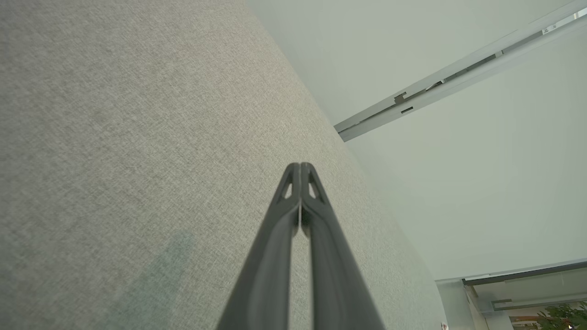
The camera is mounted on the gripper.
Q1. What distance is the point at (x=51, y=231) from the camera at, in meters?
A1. Depth: 0.099 meters.

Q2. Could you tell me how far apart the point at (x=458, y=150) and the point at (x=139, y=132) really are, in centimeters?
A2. It's about 80.5 centimeters.

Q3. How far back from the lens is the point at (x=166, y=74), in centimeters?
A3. 17.8 centimeters or so.

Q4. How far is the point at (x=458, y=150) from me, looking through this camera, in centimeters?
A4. Depth: 67.4 centimeters.

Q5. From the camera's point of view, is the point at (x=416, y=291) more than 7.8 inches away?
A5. Yes

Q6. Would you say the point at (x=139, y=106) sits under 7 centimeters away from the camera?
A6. No

